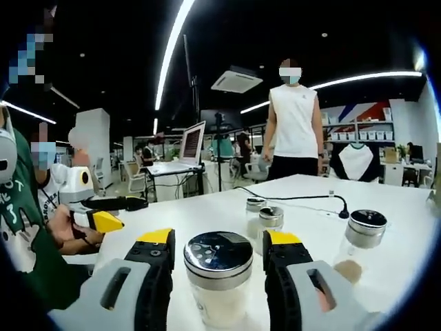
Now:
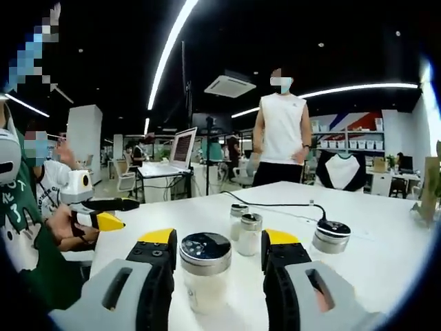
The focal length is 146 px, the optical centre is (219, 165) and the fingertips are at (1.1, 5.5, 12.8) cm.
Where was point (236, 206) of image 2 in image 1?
[252, 200]
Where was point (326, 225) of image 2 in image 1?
[360, 215]
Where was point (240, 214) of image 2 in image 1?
[257, 208]
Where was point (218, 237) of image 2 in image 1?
[233, 236]
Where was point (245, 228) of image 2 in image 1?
[264, 224]
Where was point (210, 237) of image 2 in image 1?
[224, 236]
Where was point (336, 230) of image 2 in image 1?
[370, 220]
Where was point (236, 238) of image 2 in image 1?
[254, 236]
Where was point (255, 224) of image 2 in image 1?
[275, 219]
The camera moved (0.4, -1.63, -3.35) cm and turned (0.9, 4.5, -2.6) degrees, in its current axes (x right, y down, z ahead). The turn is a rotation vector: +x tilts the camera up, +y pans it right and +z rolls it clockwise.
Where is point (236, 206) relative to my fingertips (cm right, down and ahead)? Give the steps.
Same point in image 1: (252, 200)
Lens distortion: small
Corrected for the turn = (252, 200) rotated by (-0.9, -4.5, 2.6) degrees = (239, 203)
Shift in x = 239 − 236 = 3 px, too small to triangulate
Estimated depth ≈ 33.9 cm
Right of the camera ≈ 4.2 cm
Down from the camera ≈ 9.9 cm
From the fingertips = (right, down, depth) − fingertips = (4.2, 9.9, 33.9) − (1.1, 5.5, 12.8) = (3.1, 4.4, 21.1) cm
Between the fingers? no
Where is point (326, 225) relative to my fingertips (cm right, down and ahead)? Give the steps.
Same point in image 1: (360, 215)
Lens distortion: too large to triangulate
Estimated depth ≈ 14.2 cm
Right of the camera ≈ 14.4 cm
Down from the camera ≈ 8.1 cm
From the fingertips = (right, down, depth) − fingertips = (14.4, 8.1, 14.2) − (1.1, 5.5, 12.8) = (13.3, 2.6, 1.4) cm
Between the fingers? no
